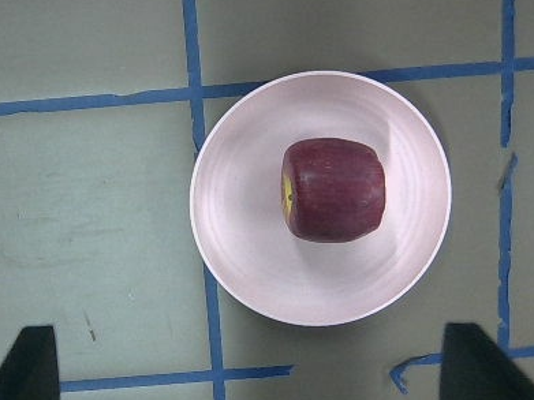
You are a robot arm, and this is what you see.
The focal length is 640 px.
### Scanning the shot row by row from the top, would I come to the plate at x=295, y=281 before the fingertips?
Yes.

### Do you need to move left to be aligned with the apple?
no

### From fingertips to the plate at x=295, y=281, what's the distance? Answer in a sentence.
The distance separating the plate from the fingertips is 0.365 m.

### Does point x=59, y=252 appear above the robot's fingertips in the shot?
Yes.

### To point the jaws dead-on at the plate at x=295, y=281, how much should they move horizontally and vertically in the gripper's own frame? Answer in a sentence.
To line the gripper up with the plate at x=295, y=281 in its own frame, it should move 0.056 m right and 0.112 m down.

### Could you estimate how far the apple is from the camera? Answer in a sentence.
Seen from the camera, the apple lies at a depth of 0.427 m.

